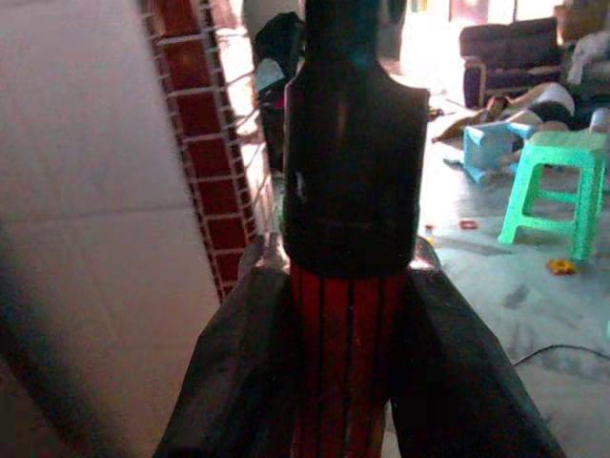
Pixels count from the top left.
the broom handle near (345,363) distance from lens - 7.0 centimetres
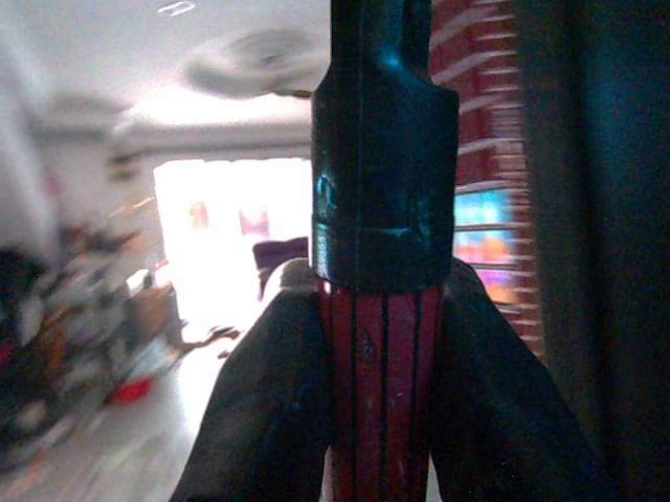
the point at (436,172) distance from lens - 6.1 centimetres
